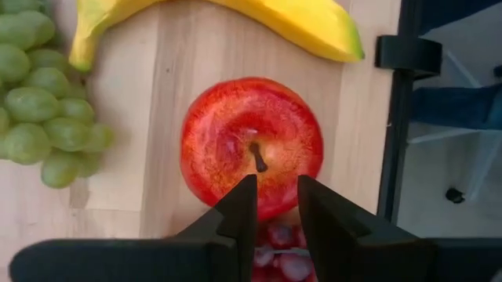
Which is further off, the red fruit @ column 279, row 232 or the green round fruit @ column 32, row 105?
red fruit
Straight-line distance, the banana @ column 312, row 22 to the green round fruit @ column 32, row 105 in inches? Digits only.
6.4
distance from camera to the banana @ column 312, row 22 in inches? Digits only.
6.4
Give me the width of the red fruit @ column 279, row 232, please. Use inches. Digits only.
0.6
